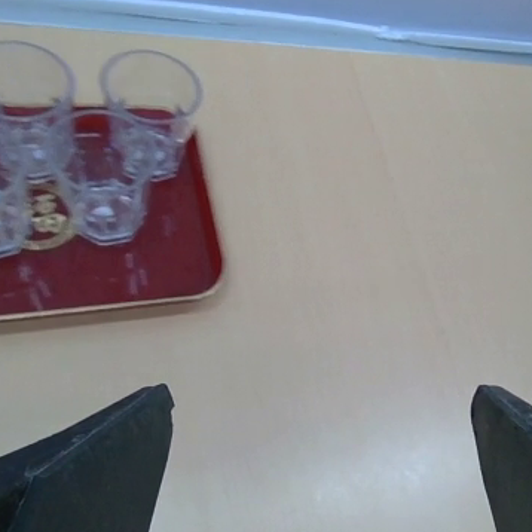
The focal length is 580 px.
What lateral correction lines the TCP up with the gold emblem at pixel x=54, y=229? A rough figure will do. Answer in a sentence. Centering the tool tip on the gold emblem at pixel x=54, y=229 calls for a sideways translation of 19 centimetres left.
What lateral correction lines the TCP up with the dark red tray at pixel x=64, y=274? A rough figure will do. Answer in a sentence. Centering the tool tip on the dark red tray at pixel x=64, y=274 calls for a sideways translation of 18 centimetres left.
Tell me the along-axis distance from the gripper's tips to the gold emblem at pixel x=54, y=229. A rough figure will do. Answer in a sentence. Looking down the gripper's axis, the fingertips are behind the gold emblem at pixel x=54, y=229 by 22 centimetres.
If we only count the gripper's forward direction, how far is the dark red tray at pixel x=64, y=274 from the fingertips? A rough figure will do. Answer in a sentence. Looking down the gripper's axis, the fingertips are behind the dark red tray at pixel x=64, y=274 by 19 centimetres.
